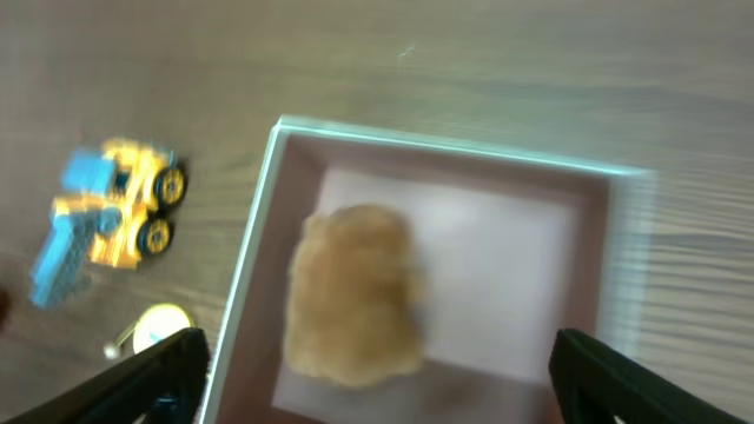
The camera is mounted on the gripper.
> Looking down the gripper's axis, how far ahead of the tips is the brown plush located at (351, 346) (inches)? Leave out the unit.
4
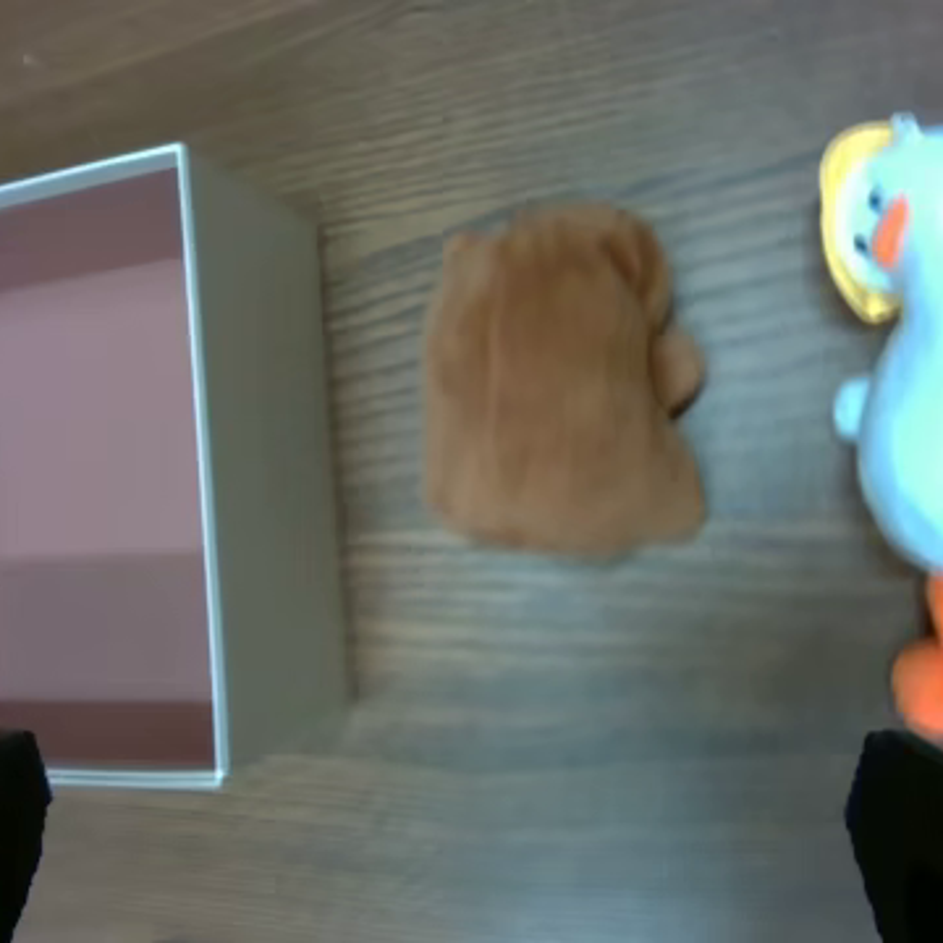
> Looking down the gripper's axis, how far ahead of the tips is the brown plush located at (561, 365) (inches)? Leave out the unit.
6
